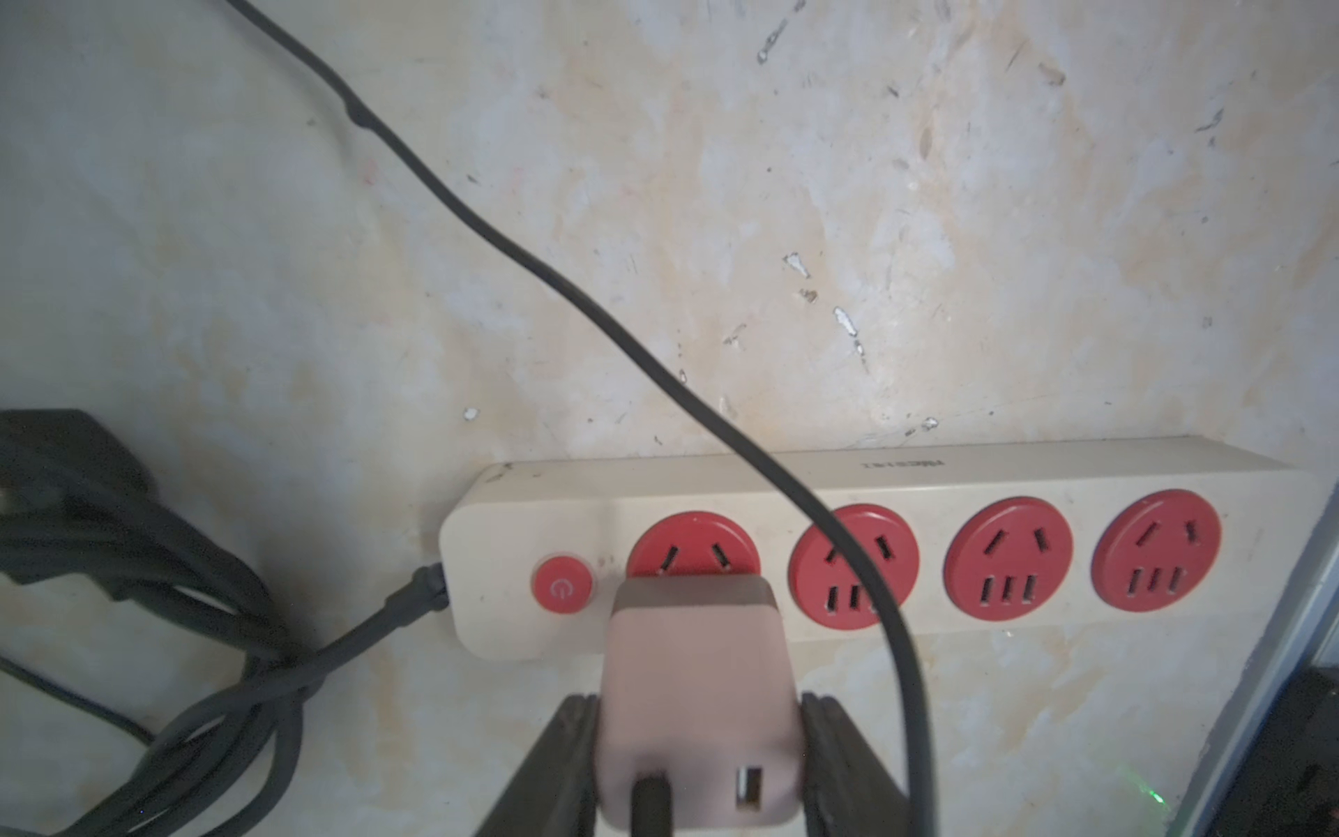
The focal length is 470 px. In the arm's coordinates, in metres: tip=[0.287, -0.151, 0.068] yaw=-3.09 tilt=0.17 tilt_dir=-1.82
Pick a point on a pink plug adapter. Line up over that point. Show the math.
Pink plug adapter: pixel (698, 695)
Going straight down, the gripper lands at: (684, 705)
Error right in the image ≈ 0.003 m
Error up in the image ≈ 0.011 m
Image right, in the arm's axes = (cos(yaw), sin(yaw)) = (cos(-3.09), sin(-3.09)) = (-0.999, -0.052)
Image up, in the arm's axes = (-sin(yaw), cos(yaw)) = (0.052, -0.999)
Move = error right × image right + error up × image up = 0.003 × (-0.999, -0.052) + 0.011 × (0.052, -0.999) = (-0.002, -0.011) m
New position = tip + move = (0.287, -0.151) + (-0.002, -0.011) = (0.285, -0.162) m
Distance to move = √((-0.002)² + (-0.011)²) = 0.011 m
Lined up already (within 0.02 m)? 0.011 < 0.02, so yes
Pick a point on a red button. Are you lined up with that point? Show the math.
Red button: pixel (561, 586)
Going straight down, the gripper lands at: (684, 705)
Error right in the image ≈ -0.030 m
Error up in the image ≈ 0.007 m
Image right, in the arm's axes = (cos(yaw), sin(yaw)) = (cos(-3.09), sin(-3.09)) = (-0.999, -0.052)
Image up, in the arm's axes = (-sin(yaw), cos(yaw)) = (0.052, -0.999)
Move = error right × image right + error up × image up = -0.030 × (-0.999, -0.052) + 0.007 × (0.052, -0.999) = (0.030, -0.005) m
New position = tip + move = (0.287, -0.151) + (0.030, -0.005) = (0.317, -0.156) m
Distance to move = √(0.030² + (-0.005)²) = 0.030 m
Lined up (within 0.02 m)? 0.030 ≥ 0.02, so no
